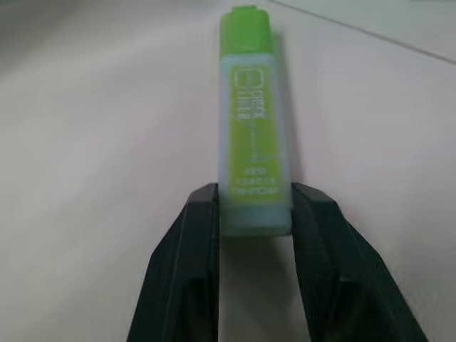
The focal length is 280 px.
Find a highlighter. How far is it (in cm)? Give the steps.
Location: (251, 121)
Opposite edges: (219, 122), (282, 119)
Size in pixels = √((282 − 219)² + (122 − 119)²) = 63 px
Real size ≈ 2.2 cm
Depth = focal length × real size ÷ size in pixels = 280 × 2.2 ÷ 63 = 9.8 cm
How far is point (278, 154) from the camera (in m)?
0.09
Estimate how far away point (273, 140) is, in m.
0.10
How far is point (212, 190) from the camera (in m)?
0.09
